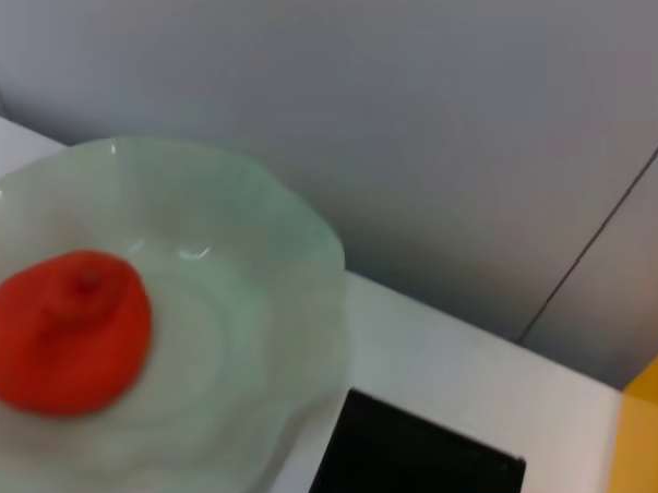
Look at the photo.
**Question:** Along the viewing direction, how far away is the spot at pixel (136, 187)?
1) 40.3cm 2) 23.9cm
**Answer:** 1

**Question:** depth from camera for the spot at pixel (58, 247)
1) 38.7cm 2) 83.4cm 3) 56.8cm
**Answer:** 1

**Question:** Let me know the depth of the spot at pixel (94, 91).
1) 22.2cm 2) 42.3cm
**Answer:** 2

